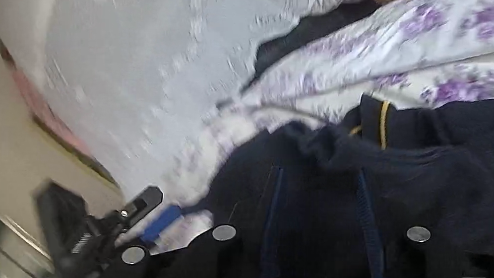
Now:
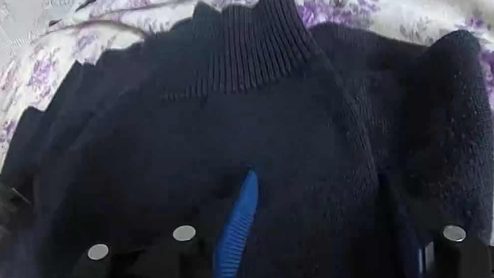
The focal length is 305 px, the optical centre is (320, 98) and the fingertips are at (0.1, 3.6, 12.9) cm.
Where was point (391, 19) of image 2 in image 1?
out of view
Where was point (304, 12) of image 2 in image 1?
[448, 89]
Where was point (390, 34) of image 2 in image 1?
out of view
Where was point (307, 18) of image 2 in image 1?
[451, 94]
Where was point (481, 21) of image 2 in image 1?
out of view
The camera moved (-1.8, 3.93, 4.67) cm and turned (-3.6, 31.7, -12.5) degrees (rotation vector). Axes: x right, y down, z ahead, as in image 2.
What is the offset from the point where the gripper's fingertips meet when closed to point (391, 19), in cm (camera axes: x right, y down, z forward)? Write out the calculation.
Match in image 1: out of view, so can't triangulate
Depth by eye ≈ 15.5 cm
Right of the camera ≈ 3.8 cm
Down from the camera ≈ -4.2 cm
From the fingertips = (right, down, depth) − fingertips = (3.8, -4.2, 15.5) − (0.1, 3.6, 12.9) = (3.7, -7.8, 2.6) cm
If I closed now, would that point be between the fingertips? no
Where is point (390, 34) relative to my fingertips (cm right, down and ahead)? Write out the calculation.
Match in image 1: out of view, so can't triangulate
Depth by eye ≈ 15.2 cm
Right of the camera ≈ 3.6 cm
Down from the camera ≈ -3.3 cm
From the fingertips = (right, down, depth) − fingertips = (3.6, -3.3, 15.2) − (0.1, 3.6, 12.9) = (3.5, -6.9, 2.3) cm
If I closed now, would that point be between the fingertips? no
